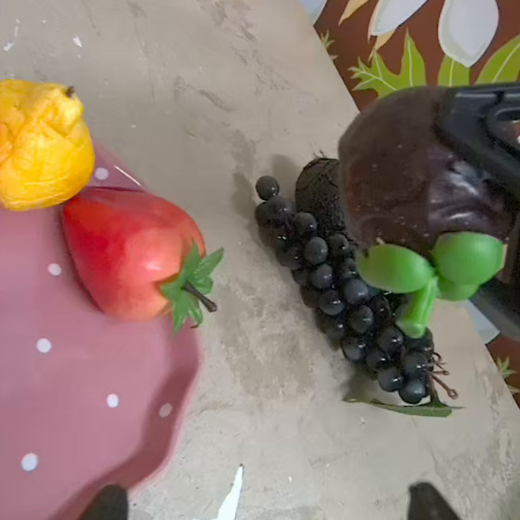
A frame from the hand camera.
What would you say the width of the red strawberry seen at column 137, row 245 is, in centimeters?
6.9 centimeters
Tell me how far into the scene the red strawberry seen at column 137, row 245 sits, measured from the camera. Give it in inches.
8.9 inches
